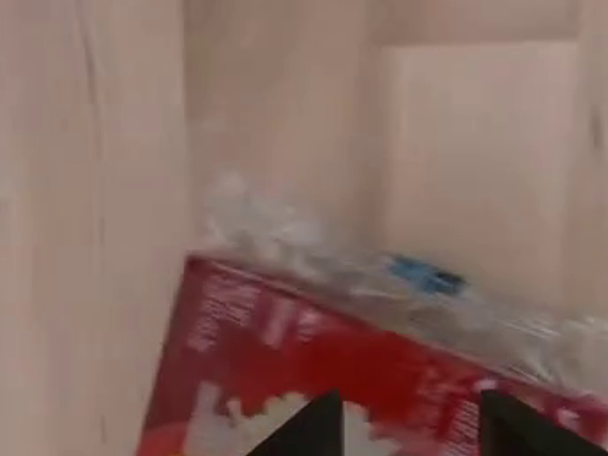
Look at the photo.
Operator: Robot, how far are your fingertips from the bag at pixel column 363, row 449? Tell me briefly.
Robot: 1.0 inches.
